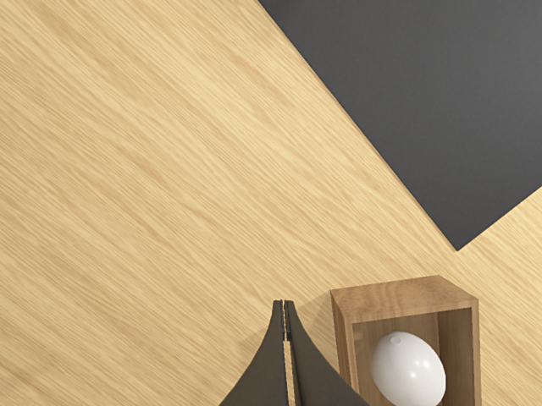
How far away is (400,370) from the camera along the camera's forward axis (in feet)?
0.642

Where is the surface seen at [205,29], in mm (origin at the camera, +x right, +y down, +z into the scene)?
(-55, -145, 208)

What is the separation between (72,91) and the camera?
0.213 metres

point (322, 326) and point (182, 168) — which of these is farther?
point (322, 326)

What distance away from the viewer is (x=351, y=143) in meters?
0.222

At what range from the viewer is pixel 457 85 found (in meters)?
0.214

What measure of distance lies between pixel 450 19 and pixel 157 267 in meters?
0.336

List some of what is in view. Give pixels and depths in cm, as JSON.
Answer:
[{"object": "tray", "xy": [433, 328], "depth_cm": 24.4}, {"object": "bulb", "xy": [406, 370], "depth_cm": 19.4}]

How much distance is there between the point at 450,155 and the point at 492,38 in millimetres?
100

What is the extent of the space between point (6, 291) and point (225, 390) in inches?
9.20

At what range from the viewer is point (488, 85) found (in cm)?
21.4

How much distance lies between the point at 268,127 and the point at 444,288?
20.8 cm

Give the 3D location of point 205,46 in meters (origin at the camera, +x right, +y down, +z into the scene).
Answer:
(-0.055, -0.132, 0.209)

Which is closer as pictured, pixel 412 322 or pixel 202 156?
pixel 202 156

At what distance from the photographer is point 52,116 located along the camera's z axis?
8.51 inches

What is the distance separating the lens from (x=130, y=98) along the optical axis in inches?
8.45

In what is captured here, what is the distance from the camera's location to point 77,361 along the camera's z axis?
0.815ft
